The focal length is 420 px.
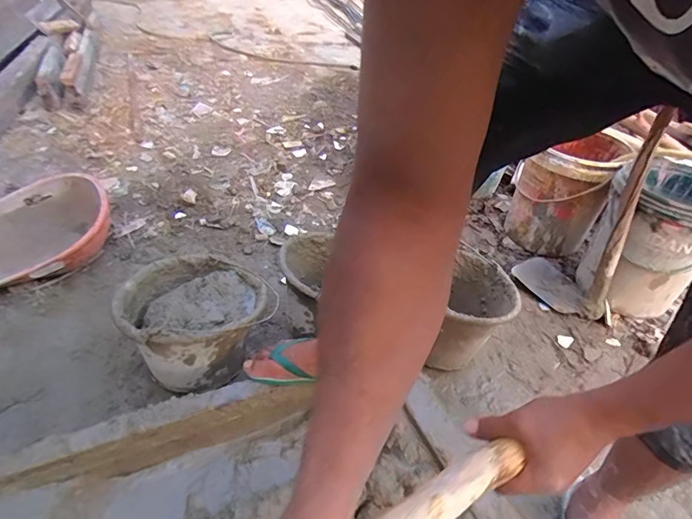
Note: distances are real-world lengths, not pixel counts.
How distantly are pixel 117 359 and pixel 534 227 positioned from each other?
1.295 meters

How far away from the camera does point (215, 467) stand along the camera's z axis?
0.776 m

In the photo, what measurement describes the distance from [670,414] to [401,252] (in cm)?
26.1

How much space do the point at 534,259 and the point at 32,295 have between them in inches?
58.82

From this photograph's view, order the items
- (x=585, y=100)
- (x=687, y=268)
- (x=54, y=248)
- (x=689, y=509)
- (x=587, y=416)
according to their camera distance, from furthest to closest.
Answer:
(x=54, y=248) > (x=687, y=268) > (x=689, y=509) > (x=585, y=100) > (x=587, y=416)

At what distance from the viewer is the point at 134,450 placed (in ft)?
2.335

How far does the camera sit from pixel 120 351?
98.3 cm

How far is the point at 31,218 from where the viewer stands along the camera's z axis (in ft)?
4.310

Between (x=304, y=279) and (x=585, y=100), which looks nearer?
(x=585, y=100)

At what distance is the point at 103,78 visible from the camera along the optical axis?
7.724ft

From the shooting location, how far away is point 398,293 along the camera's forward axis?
0.299m

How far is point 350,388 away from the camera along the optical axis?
0.288 metres

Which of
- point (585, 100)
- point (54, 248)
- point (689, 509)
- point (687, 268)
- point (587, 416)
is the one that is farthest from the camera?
point (54, 248)

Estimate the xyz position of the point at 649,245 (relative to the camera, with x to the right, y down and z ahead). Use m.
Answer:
(0.795, -0.038, 1.095)

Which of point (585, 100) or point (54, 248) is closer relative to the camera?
point (585, 100)

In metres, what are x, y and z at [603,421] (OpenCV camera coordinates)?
(0.225, 0.141, 0.365)

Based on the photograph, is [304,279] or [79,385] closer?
[79,385]

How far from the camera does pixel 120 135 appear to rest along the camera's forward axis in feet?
6.008

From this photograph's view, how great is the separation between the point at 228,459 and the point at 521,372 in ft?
2.376

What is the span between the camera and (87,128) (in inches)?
73.19

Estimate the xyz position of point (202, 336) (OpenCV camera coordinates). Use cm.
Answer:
(-27.1, 14.6, 78.4)

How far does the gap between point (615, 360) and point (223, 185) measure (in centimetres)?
141.8

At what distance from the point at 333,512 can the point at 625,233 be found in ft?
3.704
